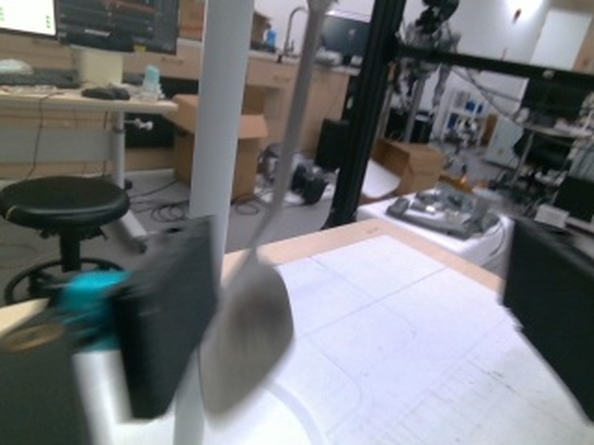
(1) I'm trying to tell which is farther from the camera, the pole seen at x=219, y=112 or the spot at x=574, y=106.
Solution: spot at x=574, y=106
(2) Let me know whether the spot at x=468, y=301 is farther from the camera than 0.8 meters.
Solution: no
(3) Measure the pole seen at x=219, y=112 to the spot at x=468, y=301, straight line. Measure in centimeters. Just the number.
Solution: 50.7
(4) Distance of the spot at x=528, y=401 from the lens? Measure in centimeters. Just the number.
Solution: 39.6
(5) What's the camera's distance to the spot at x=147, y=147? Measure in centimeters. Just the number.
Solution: 268.9
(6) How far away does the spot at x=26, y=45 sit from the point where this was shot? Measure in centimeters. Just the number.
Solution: 211.1
